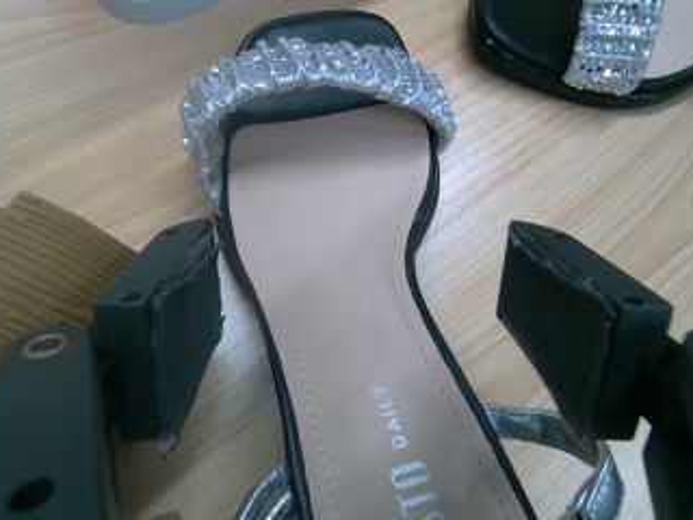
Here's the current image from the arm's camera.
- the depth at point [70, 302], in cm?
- Looks like 8.0 centimeters.
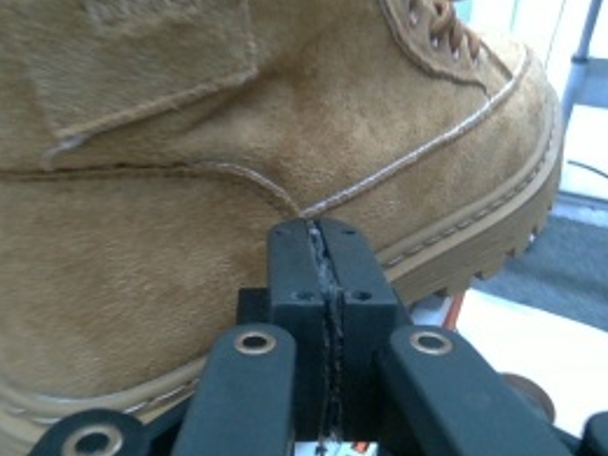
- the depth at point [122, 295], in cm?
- Looks like 11.4 centimeters.
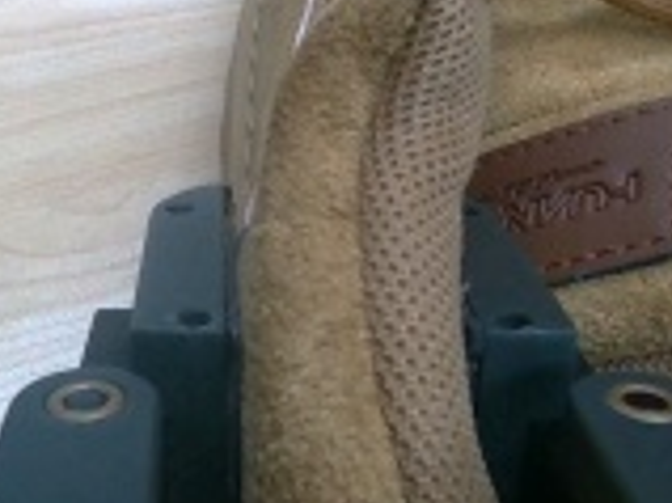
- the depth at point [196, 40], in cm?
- Looks like 24.5 centimeters.
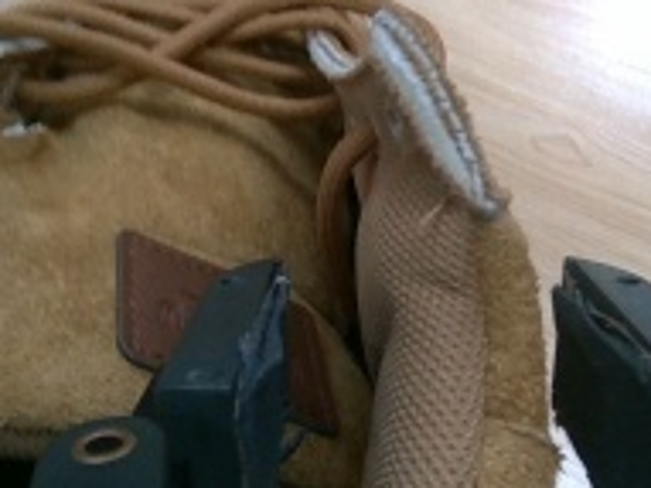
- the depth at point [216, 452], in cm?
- Looks like 7.2 centimeters.
